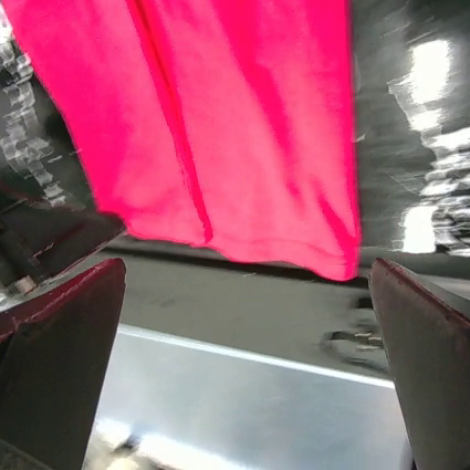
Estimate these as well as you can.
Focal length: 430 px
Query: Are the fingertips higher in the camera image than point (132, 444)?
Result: yes
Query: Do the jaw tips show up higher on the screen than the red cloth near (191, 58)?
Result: no
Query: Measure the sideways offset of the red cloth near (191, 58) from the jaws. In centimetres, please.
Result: 3.2 left
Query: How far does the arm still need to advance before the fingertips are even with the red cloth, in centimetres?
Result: 14.9
